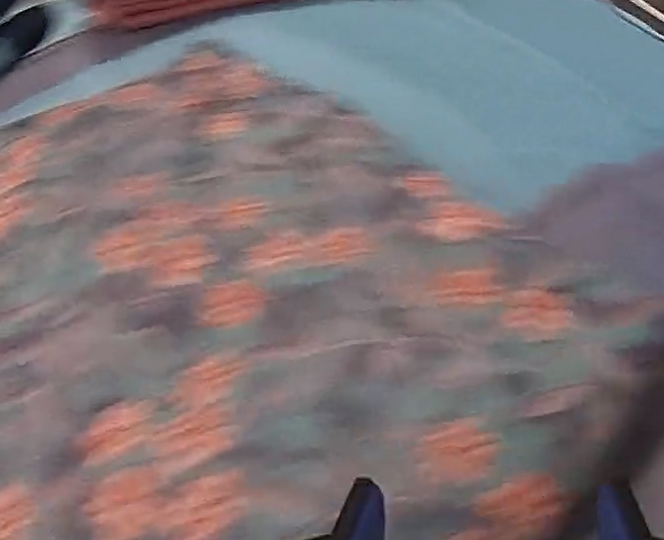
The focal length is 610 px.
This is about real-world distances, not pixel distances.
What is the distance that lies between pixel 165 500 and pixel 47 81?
288 millimetres

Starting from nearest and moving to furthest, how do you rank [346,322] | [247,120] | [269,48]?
[346,322]
[247,120]
[269,48]

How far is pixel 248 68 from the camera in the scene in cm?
30.2

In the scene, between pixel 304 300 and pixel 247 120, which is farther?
pixel 247 120

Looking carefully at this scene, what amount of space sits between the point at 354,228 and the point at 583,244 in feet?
0.300

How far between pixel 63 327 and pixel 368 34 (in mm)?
254

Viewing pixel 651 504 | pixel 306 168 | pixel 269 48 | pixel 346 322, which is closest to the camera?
pixel 651 504

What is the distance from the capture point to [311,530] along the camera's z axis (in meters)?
0.146

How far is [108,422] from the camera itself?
0.172 meters

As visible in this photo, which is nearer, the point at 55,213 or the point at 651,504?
the point at 651,504

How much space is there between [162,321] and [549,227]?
0.151 m

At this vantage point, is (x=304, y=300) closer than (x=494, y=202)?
Yes

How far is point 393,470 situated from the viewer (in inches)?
6.25

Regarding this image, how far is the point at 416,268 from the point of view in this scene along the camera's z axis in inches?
7.96

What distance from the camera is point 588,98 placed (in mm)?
321

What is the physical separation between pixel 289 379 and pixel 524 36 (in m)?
0.318

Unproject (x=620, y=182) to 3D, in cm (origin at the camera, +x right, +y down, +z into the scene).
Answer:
(12.9, -4.3, 25.3)

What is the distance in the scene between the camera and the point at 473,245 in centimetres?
20.8

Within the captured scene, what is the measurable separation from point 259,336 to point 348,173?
74mm

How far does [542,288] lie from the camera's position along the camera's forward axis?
0.197m

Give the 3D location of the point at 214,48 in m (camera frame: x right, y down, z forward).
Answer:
(-0.071, -0.124, 0.325)

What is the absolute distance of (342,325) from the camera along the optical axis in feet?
0.632

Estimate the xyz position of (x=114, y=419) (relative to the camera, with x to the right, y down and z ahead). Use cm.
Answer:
(-6.8, 4.2, 17.3)
